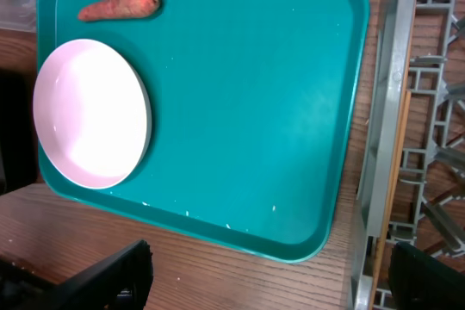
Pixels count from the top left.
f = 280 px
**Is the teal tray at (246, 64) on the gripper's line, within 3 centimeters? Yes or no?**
No.

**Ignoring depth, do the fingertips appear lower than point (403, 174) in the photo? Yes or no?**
Yes.

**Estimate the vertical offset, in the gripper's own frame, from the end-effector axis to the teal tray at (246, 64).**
It's 1.3 inches up in the gripper's frame.

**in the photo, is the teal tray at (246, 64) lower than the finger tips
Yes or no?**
No.

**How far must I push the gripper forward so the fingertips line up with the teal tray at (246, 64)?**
Estimated 9.5 inches.

